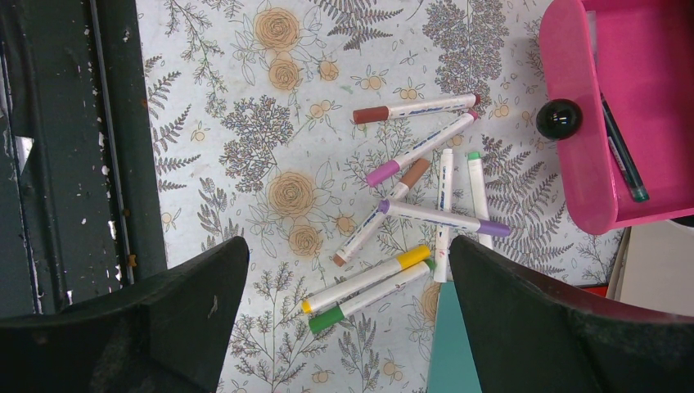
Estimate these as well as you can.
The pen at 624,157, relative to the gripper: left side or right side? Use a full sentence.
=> From the hand's current position, the pen at 624,157 is to the right.
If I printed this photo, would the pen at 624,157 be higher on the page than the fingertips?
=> Yes.
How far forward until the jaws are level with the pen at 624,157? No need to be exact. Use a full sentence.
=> Moving straight along its axis, the tool tip reaches the level of the pen at 624,157 after 12 centimeters.
